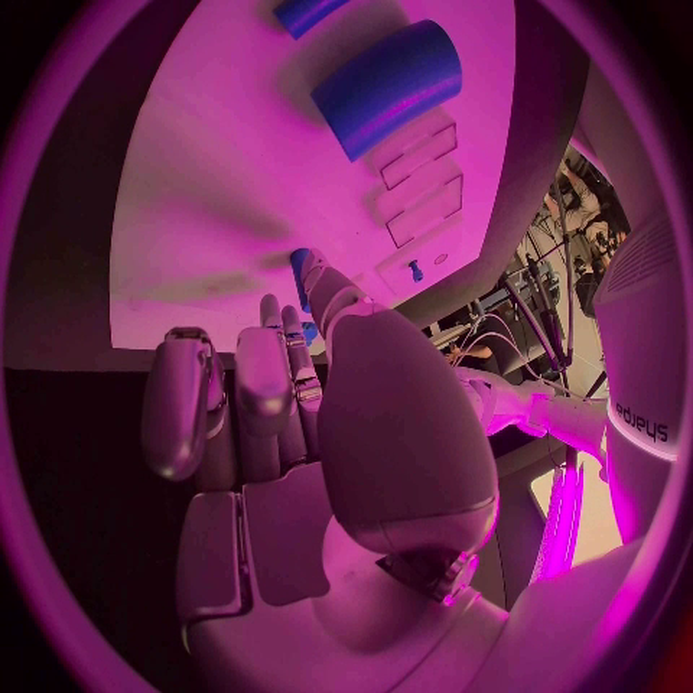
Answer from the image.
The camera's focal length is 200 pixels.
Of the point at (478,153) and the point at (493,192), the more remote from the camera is the point at (493,192).
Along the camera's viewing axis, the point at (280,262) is 16 cm out.
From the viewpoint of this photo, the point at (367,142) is 6 cm away.
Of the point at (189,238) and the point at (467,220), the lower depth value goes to the point at (189,238).
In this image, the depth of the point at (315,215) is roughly 13 cm.
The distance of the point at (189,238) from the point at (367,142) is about 11 cm.
